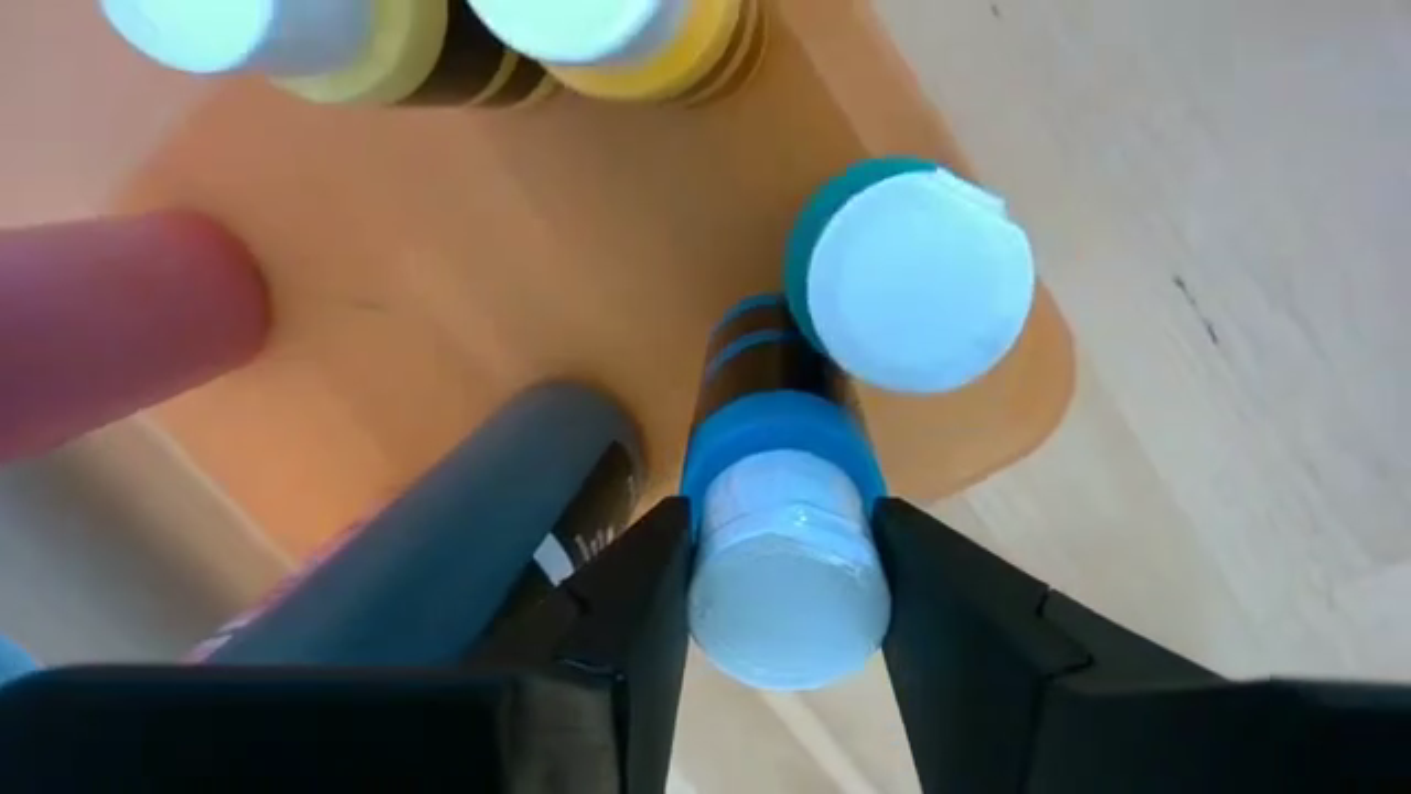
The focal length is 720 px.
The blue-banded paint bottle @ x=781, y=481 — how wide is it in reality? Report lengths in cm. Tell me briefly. The blue-banded paint bottle @ x=781, y=481 is approximately 2.9 centimetres in width.
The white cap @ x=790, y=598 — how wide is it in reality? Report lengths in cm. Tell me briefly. The white cap @ x=790, y=598 is approximately 2.3 centimetres in width.
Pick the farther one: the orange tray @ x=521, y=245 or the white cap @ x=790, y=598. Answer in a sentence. Looking at the orange tray @ x=521, y=245 and the white cap @ x=790, y=598, the one further back is the orange tray.
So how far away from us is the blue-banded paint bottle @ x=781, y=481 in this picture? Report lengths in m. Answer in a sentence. The distance from the camera to the blue-banded paint bottle @ x=781, y=481 is 0.097 metres.
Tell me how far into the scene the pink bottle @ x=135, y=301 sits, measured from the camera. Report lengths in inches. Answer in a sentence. The estimated depth of the pink bottle @ x=135, y=301 from the camera is 6.9 inches.
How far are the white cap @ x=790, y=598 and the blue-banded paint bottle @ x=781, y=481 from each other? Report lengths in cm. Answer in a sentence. A string stretched from the white cap @ x=790, y=598 to the blue-banded paint bottle @ x=781, y=481 would measure 1.6 centimetres.
